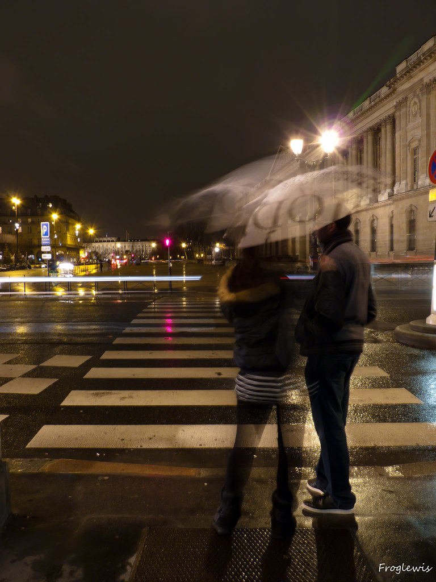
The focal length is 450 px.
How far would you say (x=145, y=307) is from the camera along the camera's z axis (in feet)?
52.7

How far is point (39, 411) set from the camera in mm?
5488

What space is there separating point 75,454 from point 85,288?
23.3 meters

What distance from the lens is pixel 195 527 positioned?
2.92 meters

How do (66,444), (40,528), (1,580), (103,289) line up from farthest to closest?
(103,289)
(66,444)
(40,528)
(1,580)

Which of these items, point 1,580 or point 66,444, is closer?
point 1,580

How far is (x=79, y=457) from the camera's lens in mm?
4242

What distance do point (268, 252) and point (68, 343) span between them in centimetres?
758

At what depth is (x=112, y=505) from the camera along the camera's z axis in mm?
3207

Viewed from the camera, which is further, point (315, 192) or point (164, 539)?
point (315, 192)

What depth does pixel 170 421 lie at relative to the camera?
16.9 ft

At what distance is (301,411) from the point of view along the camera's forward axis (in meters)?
5.51

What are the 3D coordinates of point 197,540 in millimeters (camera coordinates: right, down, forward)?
(-125, 1549, 2799)

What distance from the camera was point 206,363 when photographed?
7625mm

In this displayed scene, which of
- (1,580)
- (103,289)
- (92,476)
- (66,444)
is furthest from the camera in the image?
(103,289)

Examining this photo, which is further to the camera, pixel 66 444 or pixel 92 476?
pixel 66 444

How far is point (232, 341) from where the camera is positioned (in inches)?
369

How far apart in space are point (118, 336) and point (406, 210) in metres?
43.1

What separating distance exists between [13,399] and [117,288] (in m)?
19.6

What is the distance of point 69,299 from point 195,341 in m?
11.7

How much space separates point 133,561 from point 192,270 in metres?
46.2

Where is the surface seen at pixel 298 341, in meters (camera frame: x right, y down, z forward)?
(0.54, 0.34, 3.02)

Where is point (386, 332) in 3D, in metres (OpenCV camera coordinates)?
(3.88, 0.96, 10.37)
